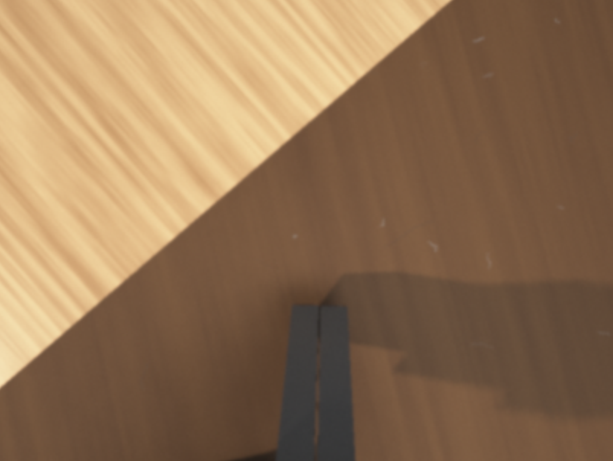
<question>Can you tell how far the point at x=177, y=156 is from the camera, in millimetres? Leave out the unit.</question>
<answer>115</answer>
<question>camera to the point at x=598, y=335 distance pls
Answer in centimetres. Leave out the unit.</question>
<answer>12.3</answer>
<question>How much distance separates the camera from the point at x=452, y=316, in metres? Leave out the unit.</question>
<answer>0.121</answer>
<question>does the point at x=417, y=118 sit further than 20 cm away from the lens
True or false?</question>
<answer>False</answer>
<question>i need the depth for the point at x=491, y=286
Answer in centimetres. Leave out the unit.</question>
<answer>12.1</answer>
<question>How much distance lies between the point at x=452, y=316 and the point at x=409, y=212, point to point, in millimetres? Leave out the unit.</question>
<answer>40</answer>
